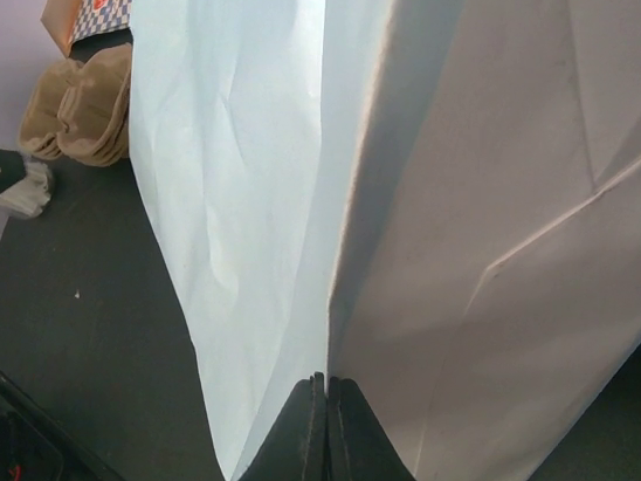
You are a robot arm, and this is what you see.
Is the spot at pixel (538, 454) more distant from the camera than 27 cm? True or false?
False
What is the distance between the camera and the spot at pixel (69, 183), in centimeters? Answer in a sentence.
Along the camera's viewing axis, the spot at pixel (69, 183) is 52.4 cm out.
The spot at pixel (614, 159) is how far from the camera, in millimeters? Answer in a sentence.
The spot at pixel (614, 159) lies at roughly 117 mm from the camera.
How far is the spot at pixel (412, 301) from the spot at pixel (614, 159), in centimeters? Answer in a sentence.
The segment joining the spot at pixel (412, 301) and the spot at pixel (614, 159) has a length of 6.3 cm.
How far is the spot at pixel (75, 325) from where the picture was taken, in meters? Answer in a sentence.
The camera is separated from the spot at pixel (75, 325) by 0.432 m.
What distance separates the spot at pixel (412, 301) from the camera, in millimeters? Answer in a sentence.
From the viewpoint of this photo, the spot at pixel (412, 301) is 121 mm away.
